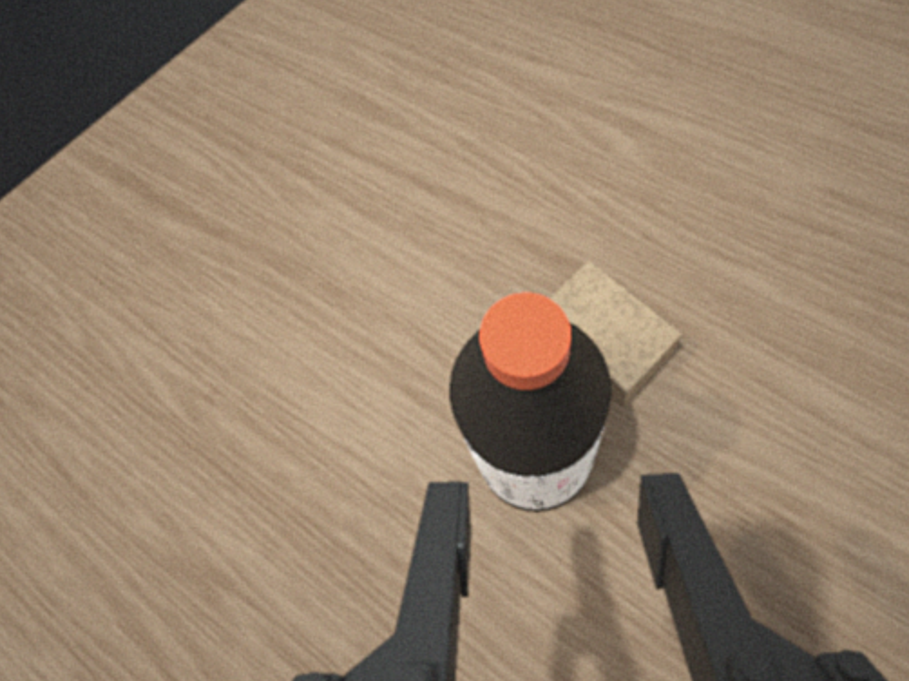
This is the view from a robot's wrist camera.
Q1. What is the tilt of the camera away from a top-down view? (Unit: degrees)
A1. 24

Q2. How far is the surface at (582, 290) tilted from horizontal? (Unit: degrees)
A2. 0

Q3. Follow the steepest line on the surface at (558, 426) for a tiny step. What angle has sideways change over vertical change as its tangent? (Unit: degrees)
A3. 30

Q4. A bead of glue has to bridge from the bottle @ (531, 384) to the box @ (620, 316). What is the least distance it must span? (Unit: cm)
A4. 2.2

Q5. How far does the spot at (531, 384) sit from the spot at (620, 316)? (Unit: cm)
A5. 16.9

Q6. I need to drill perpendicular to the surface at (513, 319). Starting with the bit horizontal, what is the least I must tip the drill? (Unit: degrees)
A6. 90

